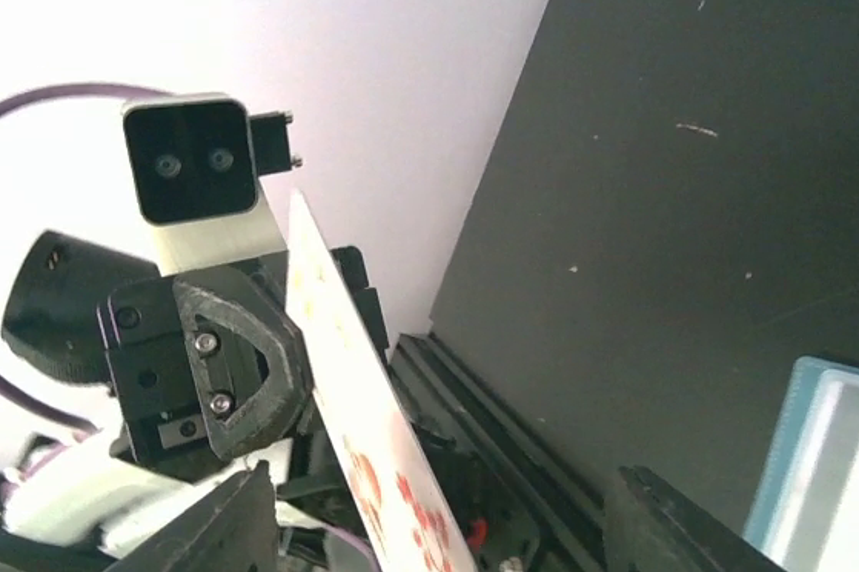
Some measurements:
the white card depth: 4 inches.
